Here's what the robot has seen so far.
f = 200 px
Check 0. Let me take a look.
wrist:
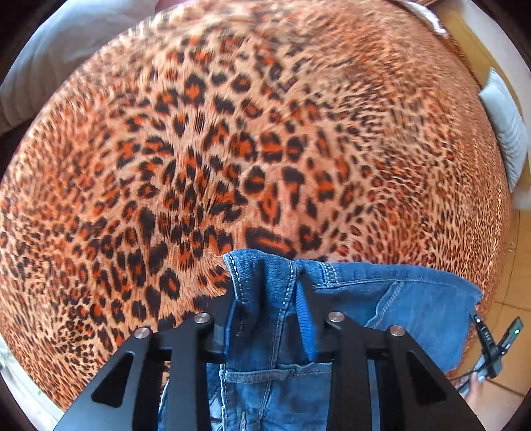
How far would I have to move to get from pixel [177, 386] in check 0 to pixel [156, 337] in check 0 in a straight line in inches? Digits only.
1.1
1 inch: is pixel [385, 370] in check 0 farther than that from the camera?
Yes.
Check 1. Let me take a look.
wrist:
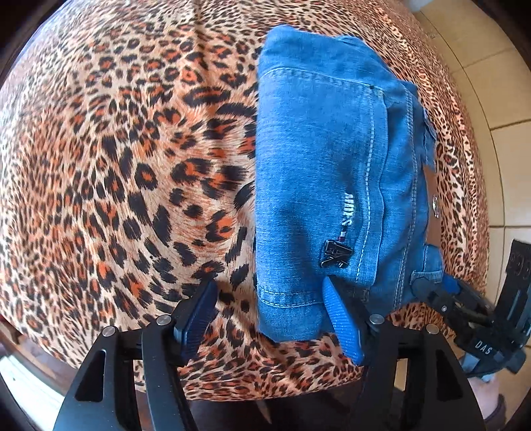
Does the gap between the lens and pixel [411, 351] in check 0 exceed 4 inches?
No.
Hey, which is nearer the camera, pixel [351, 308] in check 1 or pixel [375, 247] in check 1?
pixel [351, 308] in check 1
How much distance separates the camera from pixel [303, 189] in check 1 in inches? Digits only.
3.9
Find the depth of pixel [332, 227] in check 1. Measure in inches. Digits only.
4.1
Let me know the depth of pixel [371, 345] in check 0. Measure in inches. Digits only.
2.4
